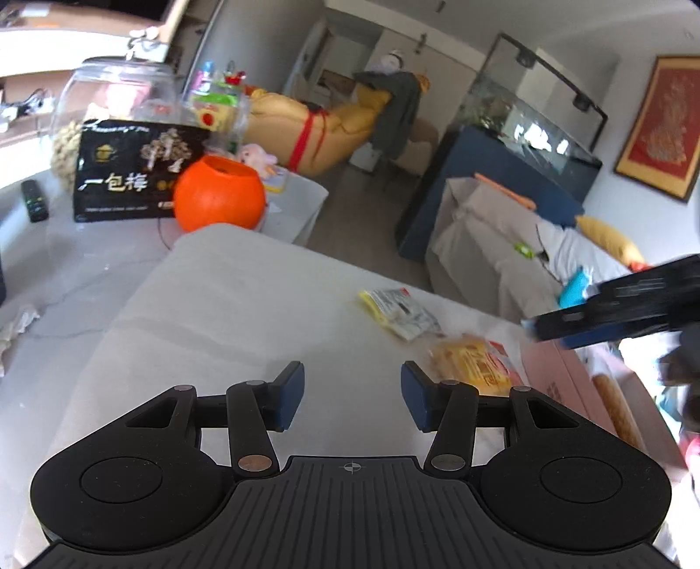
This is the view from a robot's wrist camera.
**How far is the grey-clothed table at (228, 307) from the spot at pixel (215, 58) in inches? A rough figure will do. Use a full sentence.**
The Euclidean distance from the grey-clothed table at (228, 307) to the spot at pixel (215, 58) measures 130 inches.

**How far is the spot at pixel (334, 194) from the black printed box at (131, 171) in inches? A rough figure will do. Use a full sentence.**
The Euclidean distance from the spot at pixel (334, 194) to the black printed box at (131, 171) measures 87 inches.

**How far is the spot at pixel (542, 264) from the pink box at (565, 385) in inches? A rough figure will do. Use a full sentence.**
The Euclidean distance from the spot at pixel (542, 264) to the pink box at (565, 385) measures 59 inches.

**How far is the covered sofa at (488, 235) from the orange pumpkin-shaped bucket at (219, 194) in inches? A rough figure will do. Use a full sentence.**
The Euclidean distance from the covered sofa at (488, 235) to the orange pumpkin-shaped bucket at (219, 194) measures 50 inches.

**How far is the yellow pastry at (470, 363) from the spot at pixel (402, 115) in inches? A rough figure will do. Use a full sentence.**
The Euclidean distance from the yellow pastry at (470, 363) to the spot at pixel (402, 115) measures 67 inches.

